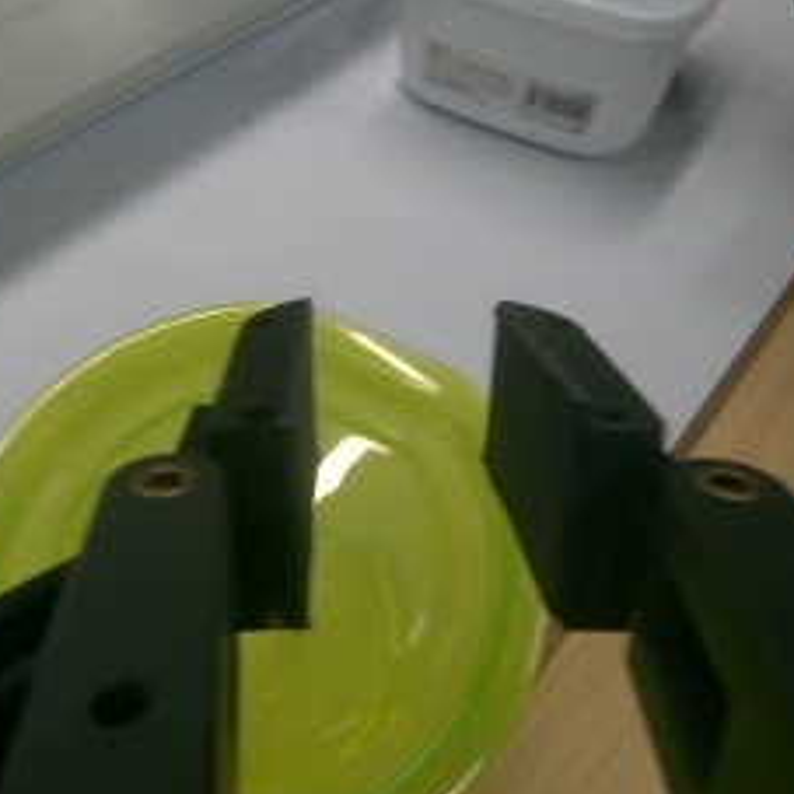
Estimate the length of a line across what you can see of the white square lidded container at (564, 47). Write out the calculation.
Physical size ≈ 10.0 cm
Edges: (403, 61), (676, 61)
Size in the image = 676 - 403 = 273 px
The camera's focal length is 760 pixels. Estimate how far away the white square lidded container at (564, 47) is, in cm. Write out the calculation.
Depth = focal length · physical size / size in the image = 760 · 10.0 / 273 = 27.8 cm
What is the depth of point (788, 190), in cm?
30.5
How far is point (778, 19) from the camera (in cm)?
38.2
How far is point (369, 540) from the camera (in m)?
0.18
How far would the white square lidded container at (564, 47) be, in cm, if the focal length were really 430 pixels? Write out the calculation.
Depth = focal length · physical size / size in the image = 430 · 10.0 / 273 = 15.8 cm
